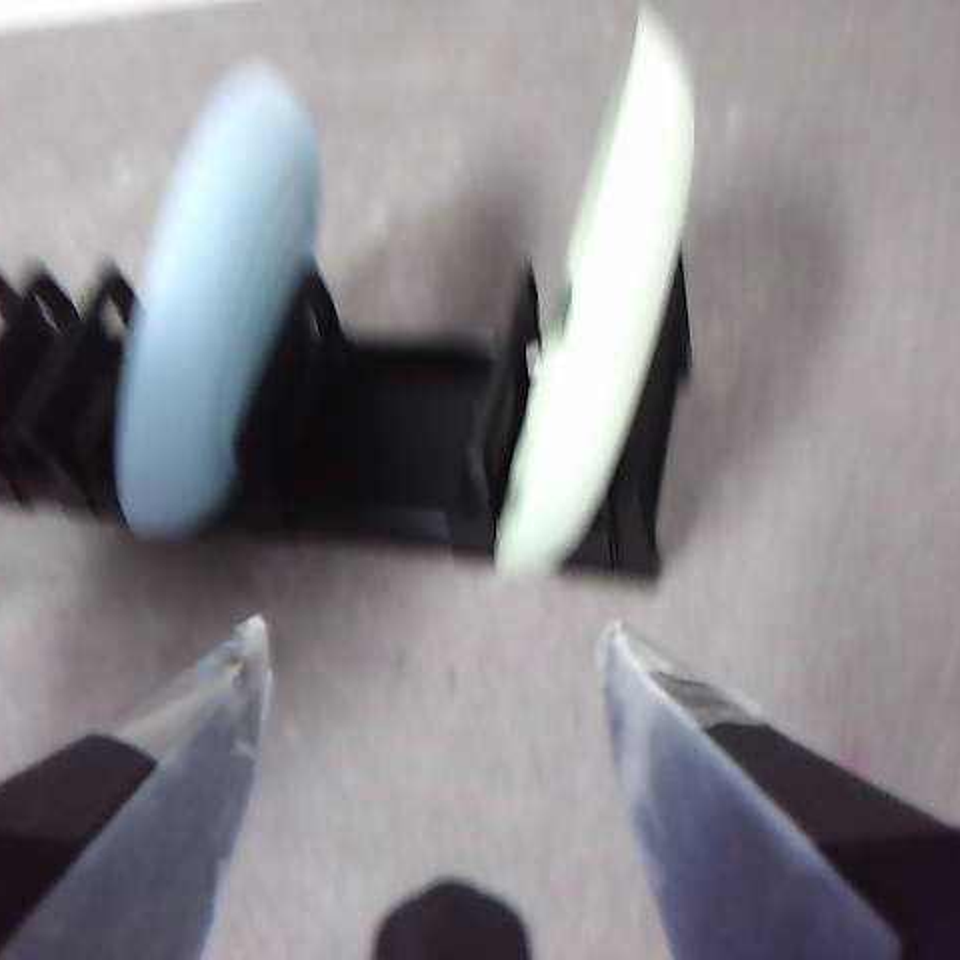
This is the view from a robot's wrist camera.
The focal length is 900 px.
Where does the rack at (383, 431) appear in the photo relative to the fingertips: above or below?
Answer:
above
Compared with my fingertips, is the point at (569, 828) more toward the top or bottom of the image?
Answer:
bottom
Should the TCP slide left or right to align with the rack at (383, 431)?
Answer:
left
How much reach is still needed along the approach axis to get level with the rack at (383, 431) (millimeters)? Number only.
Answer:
329
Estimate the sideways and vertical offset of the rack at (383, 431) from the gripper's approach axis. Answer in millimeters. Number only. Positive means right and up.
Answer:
-28, -74
